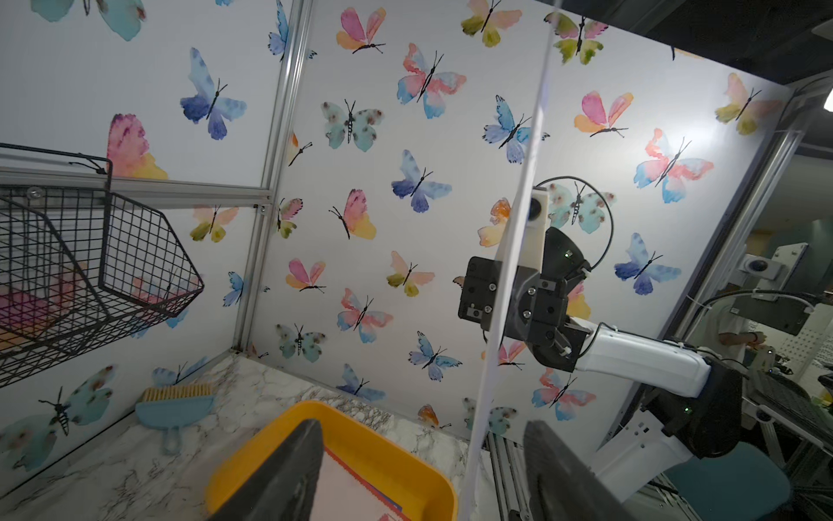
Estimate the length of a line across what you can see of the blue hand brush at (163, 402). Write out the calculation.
True size: about 11.7 cm
Opposite edges: (145, 389), (192, 423)
Size in pixels = sqrt((192 - 145)^2 + (423 - 389)^2) = 58 px
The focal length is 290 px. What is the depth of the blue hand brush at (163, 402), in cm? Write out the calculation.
Distance from the camera = focal length * true size / size in pixels = 290 * 11.7 / 58 = 58.5 cm
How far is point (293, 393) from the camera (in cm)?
70.1
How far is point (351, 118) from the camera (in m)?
0.682
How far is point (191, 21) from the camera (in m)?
0.434
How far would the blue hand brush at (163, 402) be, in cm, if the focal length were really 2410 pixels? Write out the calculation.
Distance from the camera = focal length * true size / size in pixels = 2410 * 11.7 / 58 = 486.2 cm
